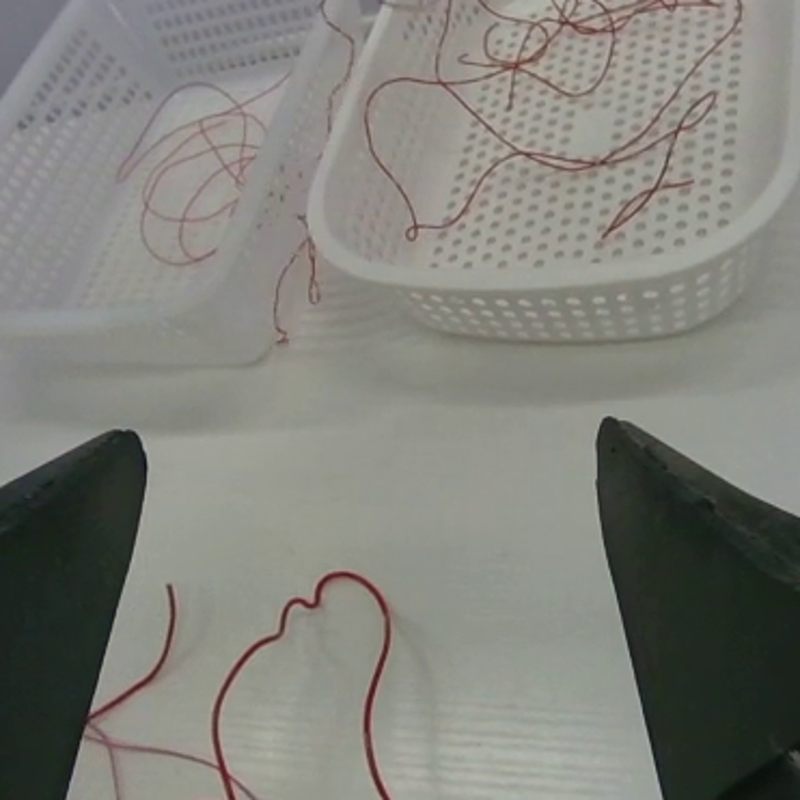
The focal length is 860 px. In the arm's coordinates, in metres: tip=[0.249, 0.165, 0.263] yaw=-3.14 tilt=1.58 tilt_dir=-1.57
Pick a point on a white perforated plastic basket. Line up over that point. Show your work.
White perforated plastic basket: pixel (544, 277)
Going straight down, the gripper lands at: (634, 772)
Error right in the image ≈ 0.011 m, after correcting for the viewing angle (in raw pixels, the point is left of the landing spot)
Error up in the image ≈ 0.172 m
Image right, in the arm's axes = (cos(yaw), sin(yaw)) = (cos(-3.14), sin(-3.14)) = (-1.000, -0.002)
Image up, in the arm's axes = (-sin(yaw), cos(yaw)) = (0.002, -1.000)
Move = error right * image right + error up * image up = 0.011 * (-1.000, -0.002) + 0.172 * (0.002, -1.000) = (-0.011, -0.172) m
Goal = tip + move = (0.249, 0.165) + (-0.011, -0.172) = (0.238, -0.007) m
Length of the move = sqrt((-0.011)^2 + (-0.172)^2) = 0.172 m
Lined up before the move (within 0.02 m)? 0.172 >= 0.02, so no
